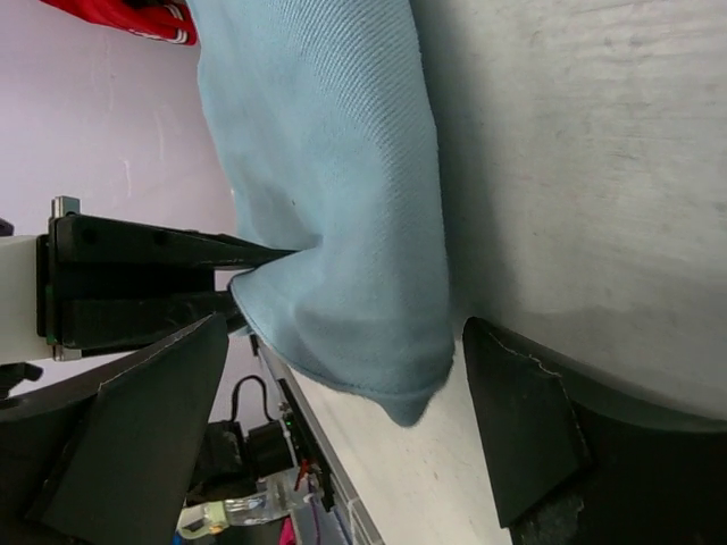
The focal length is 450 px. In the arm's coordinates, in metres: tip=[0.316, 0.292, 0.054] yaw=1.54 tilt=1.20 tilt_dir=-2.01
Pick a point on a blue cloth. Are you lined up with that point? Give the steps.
Blue cloth: pixel (334, 53)
Spot straight below the gripper: (345, 328)
Gap right in the image ≈ -0.009 m
Gap up in the image ≈ 0.083 m
Image right, in the arm's axes = (cos(yaw), sin(yaw)) = (cos(1.54), sin(1.54)) = (0.031, 1.000)
Image up, in the arm's axes = (-sin(yaw), cos(yaw)) = (-1.000, 0.031)
Move = gap right · image right + gap up · image up = -0.009 · (0.031, 1.000) + 0.083 · (-1.000, 0.031) = (-0.083, -0.006) m
Goal = tip + move = (0.316, 0.292) + (-0.083, -0.006) = (0.233, 0.286) m
Length of the move = √((-0.083)² + (-0.006)²) = 0.083 m
Lined up (within 0.02 m)? 0.083 ≥ 0.02, so no
